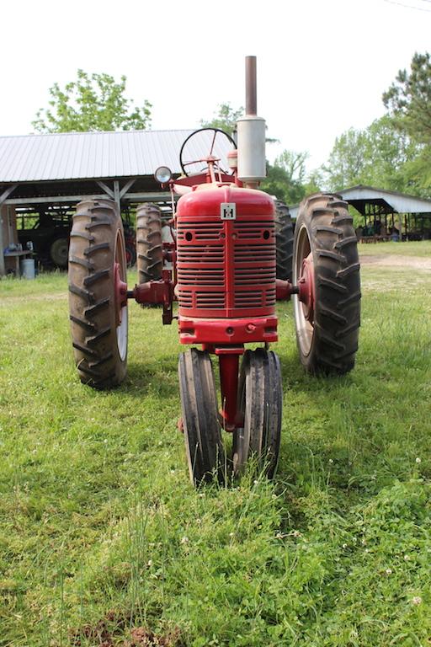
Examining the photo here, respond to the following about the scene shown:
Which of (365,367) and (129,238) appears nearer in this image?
(365,367)

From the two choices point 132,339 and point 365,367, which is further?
point 132,339

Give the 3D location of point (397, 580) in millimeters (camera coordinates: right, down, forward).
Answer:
(747, 1054, 2521)

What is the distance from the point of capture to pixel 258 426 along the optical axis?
10.3 feet

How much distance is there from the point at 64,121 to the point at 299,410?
41510mm

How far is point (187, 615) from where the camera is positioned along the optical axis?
7.55ft

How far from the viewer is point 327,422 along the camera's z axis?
13.9 ft

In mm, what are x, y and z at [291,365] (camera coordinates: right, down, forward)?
(693, 379, 5602)

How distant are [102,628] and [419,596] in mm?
1224

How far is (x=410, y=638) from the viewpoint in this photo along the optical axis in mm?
2215

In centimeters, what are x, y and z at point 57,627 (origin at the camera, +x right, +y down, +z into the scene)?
(-58, 112, 228)

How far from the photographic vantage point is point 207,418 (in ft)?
10.5

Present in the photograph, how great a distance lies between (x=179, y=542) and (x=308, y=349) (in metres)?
2.97

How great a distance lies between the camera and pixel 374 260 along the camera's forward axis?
66.7 feet

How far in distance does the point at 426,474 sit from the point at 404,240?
35154 mm

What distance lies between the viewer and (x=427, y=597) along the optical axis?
94.6 inches

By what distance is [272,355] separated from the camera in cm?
333

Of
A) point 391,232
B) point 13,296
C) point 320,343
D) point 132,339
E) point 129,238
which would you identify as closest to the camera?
point 320,343

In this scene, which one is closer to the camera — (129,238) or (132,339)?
(132,339)

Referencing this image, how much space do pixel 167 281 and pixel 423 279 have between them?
9.42 m

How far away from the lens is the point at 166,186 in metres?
6.01

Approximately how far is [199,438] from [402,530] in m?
1.07

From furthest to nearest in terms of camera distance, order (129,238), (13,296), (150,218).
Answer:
1. (129,238)
2. (13,296)
3. (150,218)
